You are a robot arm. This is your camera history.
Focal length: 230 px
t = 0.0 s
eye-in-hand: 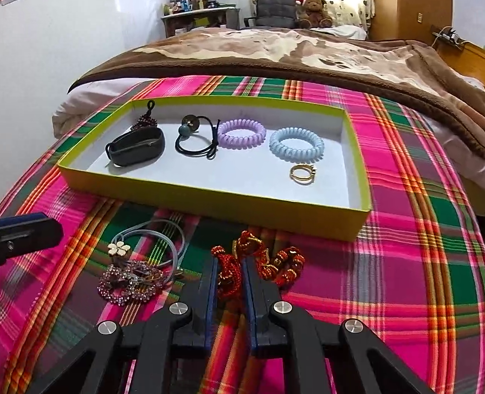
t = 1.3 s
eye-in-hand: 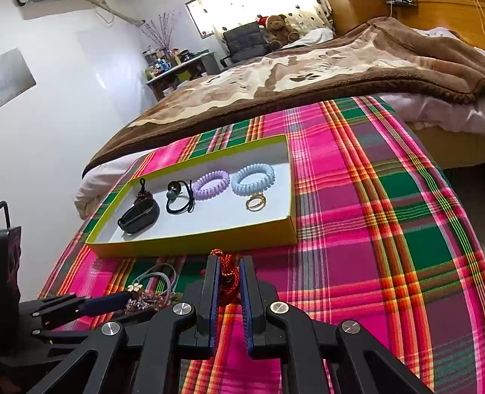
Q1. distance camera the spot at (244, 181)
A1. 29.5cm

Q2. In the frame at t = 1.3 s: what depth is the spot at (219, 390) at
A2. 11.6cm

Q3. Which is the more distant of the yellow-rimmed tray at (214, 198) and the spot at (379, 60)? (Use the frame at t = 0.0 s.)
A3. the spot at (379, 60)

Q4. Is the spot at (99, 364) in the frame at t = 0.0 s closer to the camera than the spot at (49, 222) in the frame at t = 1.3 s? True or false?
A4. true

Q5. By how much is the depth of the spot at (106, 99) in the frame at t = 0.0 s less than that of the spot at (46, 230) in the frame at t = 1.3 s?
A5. 49.6cm

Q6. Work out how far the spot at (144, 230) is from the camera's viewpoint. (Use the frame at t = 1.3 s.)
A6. 29.2cm

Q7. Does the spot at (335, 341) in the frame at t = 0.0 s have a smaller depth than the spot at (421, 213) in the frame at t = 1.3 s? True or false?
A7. true

